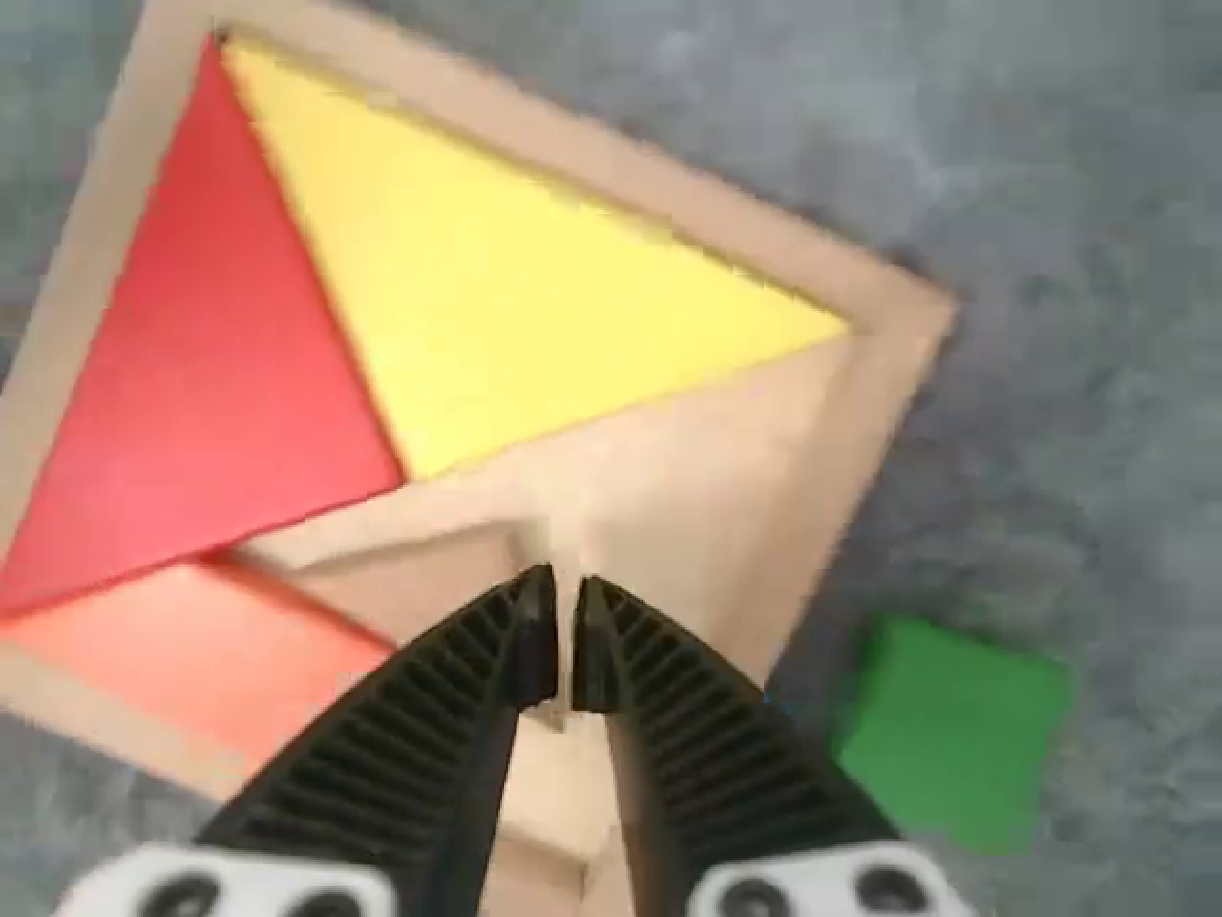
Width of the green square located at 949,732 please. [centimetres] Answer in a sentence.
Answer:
The real width of the green square located at 949,732 is roughly 3.3 cm.
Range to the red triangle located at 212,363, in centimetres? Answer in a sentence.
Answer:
The range from the camera to the red triangle located at 212,363 is 13.1 cm.
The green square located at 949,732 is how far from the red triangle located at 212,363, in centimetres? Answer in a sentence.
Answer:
The distance from the red triangle located at 212,363 to the green square located at 949,732 is 13.1 cm.
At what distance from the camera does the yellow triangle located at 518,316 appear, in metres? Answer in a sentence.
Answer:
Looking through the camera, the yellow triangle located at 518,316 is about 0.132 m away.
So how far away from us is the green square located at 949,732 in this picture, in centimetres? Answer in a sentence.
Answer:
From the viewpoint of this photo, the green square located at 949,732 is 14.3 cm away.
